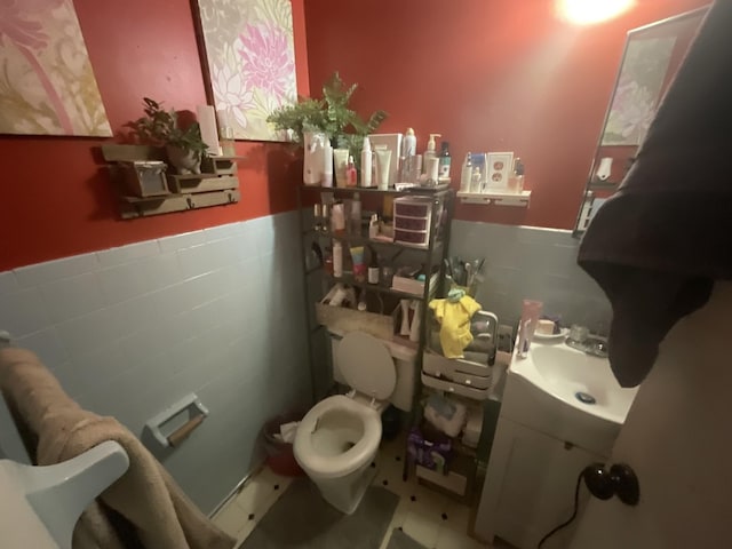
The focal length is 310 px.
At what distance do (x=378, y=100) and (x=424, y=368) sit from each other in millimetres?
1226

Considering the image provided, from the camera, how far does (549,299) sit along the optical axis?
51.1 inches

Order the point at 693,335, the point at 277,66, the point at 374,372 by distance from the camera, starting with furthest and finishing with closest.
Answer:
the point at 374,372 > the point at 277,66 > the point at 693,335

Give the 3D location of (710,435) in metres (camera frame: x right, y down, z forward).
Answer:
(0.44, 0.21, 0.39)

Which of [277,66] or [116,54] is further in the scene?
[277,66]

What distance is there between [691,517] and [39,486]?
80cm

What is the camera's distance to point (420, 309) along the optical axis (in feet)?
4.43

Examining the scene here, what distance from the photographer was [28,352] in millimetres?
669

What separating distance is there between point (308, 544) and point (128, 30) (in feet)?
6.46

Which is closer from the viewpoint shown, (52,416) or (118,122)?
(52,416)

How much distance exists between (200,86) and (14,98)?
49cm

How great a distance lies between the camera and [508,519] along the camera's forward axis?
4.03 ft

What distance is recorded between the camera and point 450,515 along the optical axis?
1.44m

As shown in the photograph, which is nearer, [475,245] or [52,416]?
[52,416]

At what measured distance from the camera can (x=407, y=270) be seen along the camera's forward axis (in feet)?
4.57

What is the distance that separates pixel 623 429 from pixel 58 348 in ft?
4.51

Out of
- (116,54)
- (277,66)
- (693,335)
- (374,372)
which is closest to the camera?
(693,335)

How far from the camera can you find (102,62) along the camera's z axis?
0.83 meters

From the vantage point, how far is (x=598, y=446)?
93cm

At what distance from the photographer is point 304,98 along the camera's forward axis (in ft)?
4.74

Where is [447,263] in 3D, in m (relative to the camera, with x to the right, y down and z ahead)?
(0.37, -0.05, 1.39)

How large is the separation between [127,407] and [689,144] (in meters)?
1.47

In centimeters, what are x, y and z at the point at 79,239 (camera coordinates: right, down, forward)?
(-80, -10, 85)
